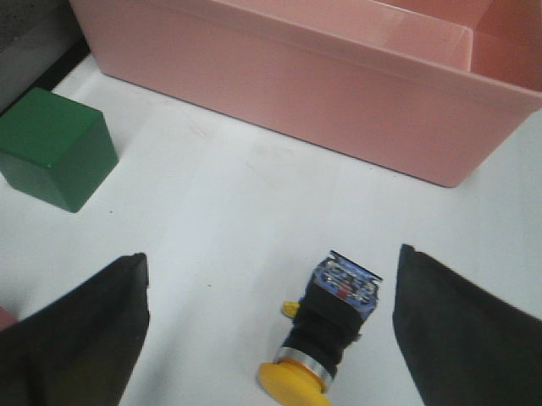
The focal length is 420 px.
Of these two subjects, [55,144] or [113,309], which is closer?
[113,309]

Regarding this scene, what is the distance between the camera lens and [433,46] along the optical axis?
1.288ft

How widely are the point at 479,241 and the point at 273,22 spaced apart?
0.630 ft

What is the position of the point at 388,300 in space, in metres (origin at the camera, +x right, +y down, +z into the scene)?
(0.069, 0.068, 0.247)

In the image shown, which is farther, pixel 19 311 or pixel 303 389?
pixel 19 311

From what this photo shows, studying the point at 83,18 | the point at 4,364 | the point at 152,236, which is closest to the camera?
the point at 4,364

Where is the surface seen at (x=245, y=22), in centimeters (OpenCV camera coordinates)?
(-1.5, -9.3, 23.7)

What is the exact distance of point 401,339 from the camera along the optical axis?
10.9 centimetres

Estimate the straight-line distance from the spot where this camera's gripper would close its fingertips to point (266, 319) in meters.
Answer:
0.123

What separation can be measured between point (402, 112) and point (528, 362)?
20.9 cm

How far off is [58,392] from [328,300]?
14.8 cm

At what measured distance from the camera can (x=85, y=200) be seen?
0.847 feet

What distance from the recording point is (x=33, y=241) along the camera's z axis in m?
0.241

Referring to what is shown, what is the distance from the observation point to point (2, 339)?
0.072 metres

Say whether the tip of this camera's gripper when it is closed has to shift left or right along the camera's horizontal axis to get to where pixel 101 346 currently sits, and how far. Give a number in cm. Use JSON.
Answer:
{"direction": "left", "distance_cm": 3.3}

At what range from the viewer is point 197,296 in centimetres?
23.6

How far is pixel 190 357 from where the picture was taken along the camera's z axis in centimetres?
21.7

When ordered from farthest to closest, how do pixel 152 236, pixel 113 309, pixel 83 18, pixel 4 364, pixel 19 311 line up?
pixel 83 18
pixel 152 236
pixel 19 311
pixel 113 309
pixel 4 364

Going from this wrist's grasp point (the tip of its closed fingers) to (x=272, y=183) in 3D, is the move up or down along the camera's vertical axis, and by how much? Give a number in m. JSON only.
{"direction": "up", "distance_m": 0.034}

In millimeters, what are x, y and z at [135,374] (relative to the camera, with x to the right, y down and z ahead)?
(-33, 45, 101)

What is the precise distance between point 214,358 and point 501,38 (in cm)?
32.5

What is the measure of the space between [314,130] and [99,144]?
5.45 inches

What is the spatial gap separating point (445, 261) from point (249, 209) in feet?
0.422

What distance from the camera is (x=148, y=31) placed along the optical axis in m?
0.267

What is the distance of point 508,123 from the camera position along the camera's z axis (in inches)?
9.31

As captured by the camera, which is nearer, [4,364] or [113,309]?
[4,364]

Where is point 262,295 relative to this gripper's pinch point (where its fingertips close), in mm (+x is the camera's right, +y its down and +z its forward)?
(-5, 30, 124)
